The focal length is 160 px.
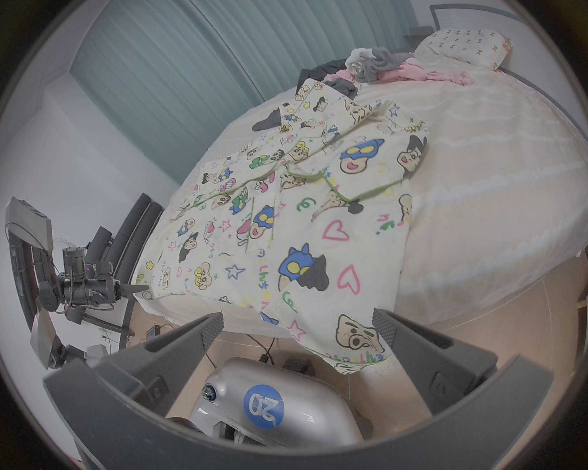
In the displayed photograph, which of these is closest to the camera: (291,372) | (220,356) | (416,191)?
(416,191)

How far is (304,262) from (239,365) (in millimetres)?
351

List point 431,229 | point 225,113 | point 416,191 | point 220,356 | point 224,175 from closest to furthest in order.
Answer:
point 431,229
point 416,191
point 224,175
point 220,356
point 225,113

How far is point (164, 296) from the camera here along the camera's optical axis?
0.853ft

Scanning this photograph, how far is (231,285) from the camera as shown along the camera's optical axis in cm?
17.9

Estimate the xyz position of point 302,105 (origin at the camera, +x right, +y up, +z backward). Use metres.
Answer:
(0.024, 0.349, -0.351)

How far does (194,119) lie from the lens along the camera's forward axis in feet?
4.219

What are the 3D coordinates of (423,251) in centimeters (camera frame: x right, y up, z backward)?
(10.7, -1.3, -10.7)

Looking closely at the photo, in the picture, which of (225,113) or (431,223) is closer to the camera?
(431,223)

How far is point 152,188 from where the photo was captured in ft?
5.218

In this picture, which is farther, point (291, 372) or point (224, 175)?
point (224, 175)

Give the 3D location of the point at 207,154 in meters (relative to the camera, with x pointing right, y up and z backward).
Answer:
(-0.501, 0.472, -0.793)

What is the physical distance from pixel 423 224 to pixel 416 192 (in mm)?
37

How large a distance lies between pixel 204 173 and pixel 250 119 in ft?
1.674

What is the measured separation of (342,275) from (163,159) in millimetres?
2532

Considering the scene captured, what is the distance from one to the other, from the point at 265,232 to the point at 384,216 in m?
0.132

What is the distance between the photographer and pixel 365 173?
14.3 cm

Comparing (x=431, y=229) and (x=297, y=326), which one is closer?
(x=431, y=229)

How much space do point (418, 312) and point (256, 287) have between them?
16.0cm

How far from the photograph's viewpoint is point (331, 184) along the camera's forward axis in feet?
0.521

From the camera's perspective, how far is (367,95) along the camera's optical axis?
298 mm

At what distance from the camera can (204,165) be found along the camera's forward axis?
18.60 inches

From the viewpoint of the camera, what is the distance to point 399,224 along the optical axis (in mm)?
121
